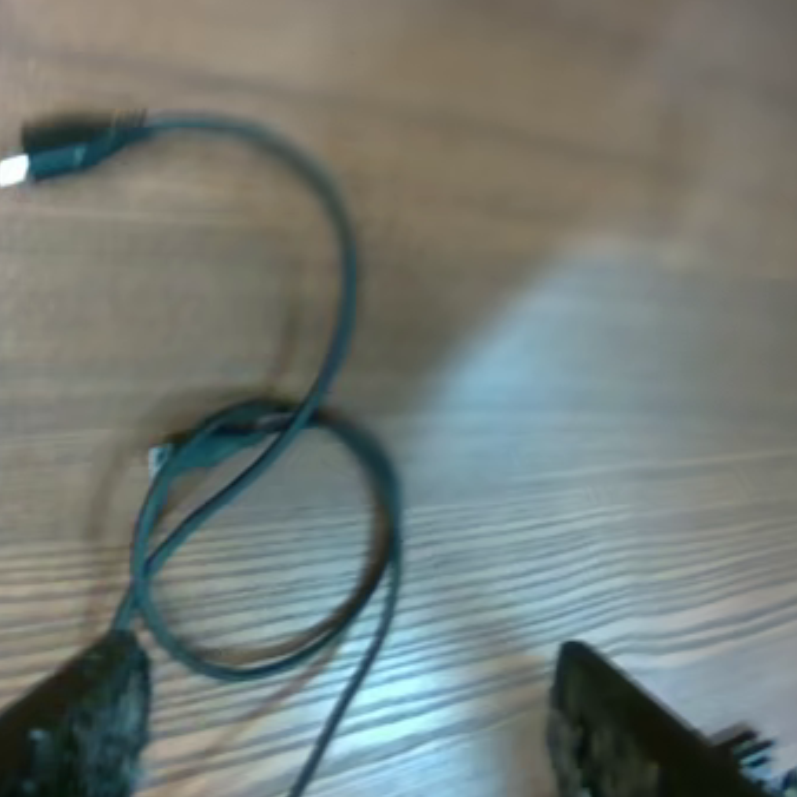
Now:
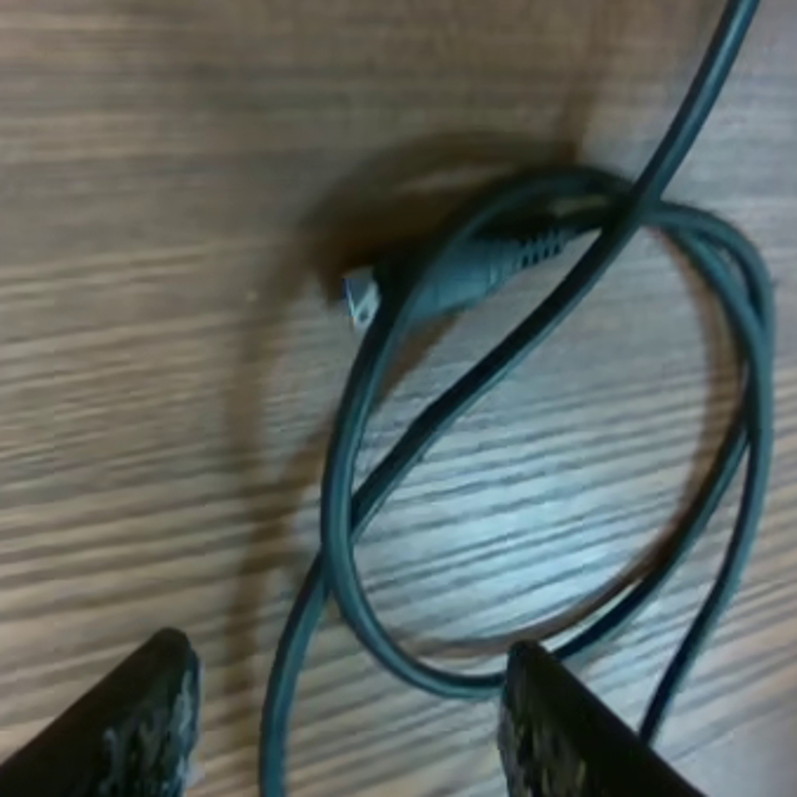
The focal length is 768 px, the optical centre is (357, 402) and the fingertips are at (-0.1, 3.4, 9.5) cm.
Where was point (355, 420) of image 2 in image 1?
[148, 516]
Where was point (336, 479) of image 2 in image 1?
[137, 546]
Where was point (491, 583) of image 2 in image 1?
[238, 616]
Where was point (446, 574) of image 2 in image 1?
[209, 607]
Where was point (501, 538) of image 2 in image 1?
[242, 590]
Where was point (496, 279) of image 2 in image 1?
[227, 453]
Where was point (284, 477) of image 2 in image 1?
[118, 544]
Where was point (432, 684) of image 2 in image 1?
[208, 671]
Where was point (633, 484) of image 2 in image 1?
[324, 566]
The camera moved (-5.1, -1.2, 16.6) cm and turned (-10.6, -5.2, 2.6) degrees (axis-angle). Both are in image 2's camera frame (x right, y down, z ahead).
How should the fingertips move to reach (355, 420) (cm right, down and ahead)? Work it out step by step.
Match in image 1: (148, 516)
Lens distortion: small
Without the rotation = (148, 516) rotated by (10.6, 5.2, -2.6) degrees = (225, 380)
Parallax in x = 225 − 355 = -130 px
Pixels from centre = 225 − 357 = -132 px
Depth = (focal length × move right − pixels from centre × move ahead) / parallax = (768 × (-5.1) − (-132) × 16.6) / (-130) = (-3916.8 − (-2191.2)) / (-130) = -1725.6 / (-130) = 13.3 cm
Right of the camera = (x − centre x) × depth / focal length = (355 − 357) × 13.3 / 768 = 0.0 cm
Down from the camera = (y − centre y) × depth / focal length = (420 − 402) × 13.3 / 768 = 0.3 cm
Offset = (right, down, depth) − fingertips = (0.0, 0.3, 13.3) − (-0.1, 3.4, 9.5) = (0.1, -3.1, 3.8) cm
Would the fingertips close on that exact spot? no
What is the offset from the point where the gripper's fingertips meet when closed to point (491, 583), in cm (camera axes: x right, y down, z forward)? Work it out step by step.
Match in image 1: (238, 616)
Lens distortion: small
Without the rotation = (238, 616) rotated by (10.6, 5.2, -2.6) degrees = (318, 471)
Parallax in x = 318 − 491 = -173 px
Pixels from centre = 318 − 357 = -39 px
Depth = (focal length × move right − pixels from centre × move ahead) / parallax = (768 × (-5.1) − (-39) × 16.6) / (-173) = (-3916.8 − (-647.4)) / (-173) = -3269.4 / (-173) = 18.9 cm
Right of the camera = (x − centre x) × depth / focal length = (491 − 357) × 18.9 / 768 = 3.3 cm
Down from the camera = (y − centre y) × depth / focal length = (583 − 402) × 18.9 / 768 = 4.5 cm
Offset = (right, down, depth) − fingertips = (3.3, 4.5, 18.9) − (-0.1, 3.4, 9.5) = (3.4, 1.1, 9.4) cm
Would the fingertips close on that exact spot? no
